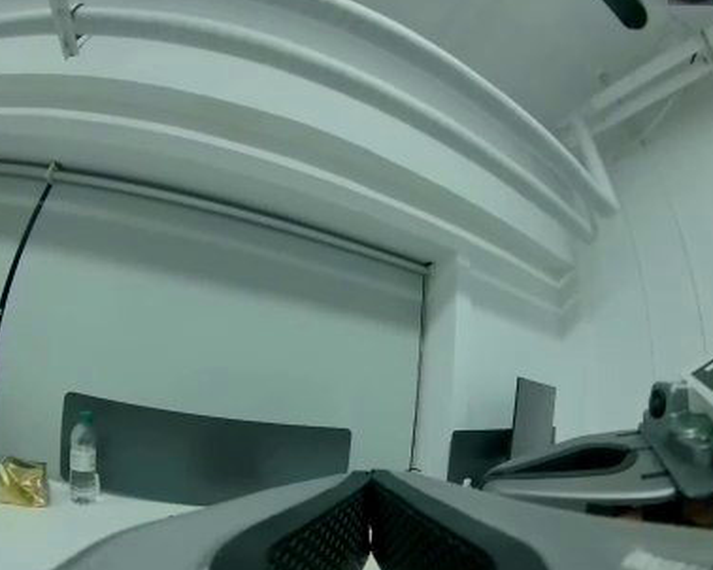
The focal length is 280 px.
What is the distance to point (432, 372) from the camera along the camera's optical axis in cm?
120.1

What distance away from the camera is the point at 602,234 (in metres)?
1.612

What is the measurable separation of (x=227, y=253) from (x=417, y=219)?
0.817 m

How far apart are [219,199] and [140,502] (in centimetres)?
109.3

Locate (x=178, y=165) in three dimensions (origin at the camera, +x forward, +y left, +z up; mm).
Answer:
(954, 653, 458)

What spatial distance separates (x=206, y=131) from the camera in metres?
1.014

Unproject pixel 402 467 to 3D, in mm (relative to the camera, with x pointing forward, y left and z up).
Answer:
(1094, -202, -810)

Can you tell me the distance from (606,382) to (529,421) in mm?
940

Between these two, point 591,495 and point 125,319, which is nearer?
point 591,495

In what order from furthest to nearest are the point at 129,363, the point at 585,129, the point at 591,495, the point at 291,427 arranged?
the point at 585,129 > the point at 129,363 > the point at 291,427 > the point at 591,495

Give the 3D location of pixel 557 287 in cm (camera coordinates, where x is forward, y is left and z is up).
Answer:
(173.7, -140.1, 2.1)

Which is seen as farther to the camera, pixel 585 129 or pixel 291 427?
pixel 585 129

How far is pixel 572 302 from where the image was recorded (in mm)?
1639

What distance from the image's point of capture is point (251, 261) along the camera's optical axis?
1130mm

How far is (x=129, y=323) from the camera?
87.1cm

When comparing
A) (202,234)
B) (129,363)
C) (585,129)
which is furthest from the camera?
(585,129)

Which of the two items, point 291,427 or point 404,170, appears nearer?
point 291,427

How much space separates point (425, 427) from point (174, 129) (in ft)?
5.246

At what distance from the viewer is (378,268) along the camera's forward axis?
4.477ft

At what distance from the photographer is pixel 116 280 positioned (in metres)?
0.893

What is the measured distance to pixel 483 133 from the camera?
166.9 centimetres

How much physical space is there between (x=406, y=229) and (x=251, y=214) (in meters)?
0.649

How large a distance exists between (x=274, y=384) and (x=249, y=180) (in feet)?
2.517
